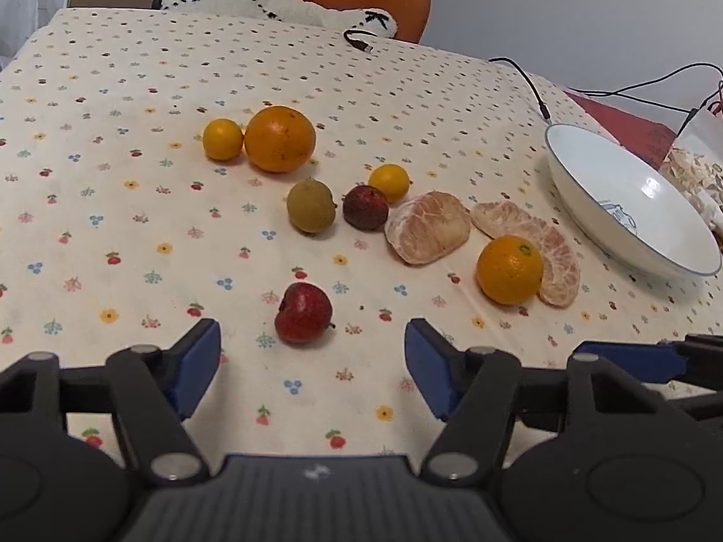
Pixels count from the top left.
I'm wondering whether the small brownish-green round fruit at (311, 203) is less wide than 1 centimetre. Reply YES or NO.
NO
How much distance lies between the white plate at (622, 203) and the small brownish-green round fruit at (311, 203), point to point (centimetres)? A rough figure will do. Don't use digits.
thirty-four centimetres
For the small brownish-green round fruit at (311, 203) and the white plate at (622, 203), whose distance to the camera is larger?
the white plate
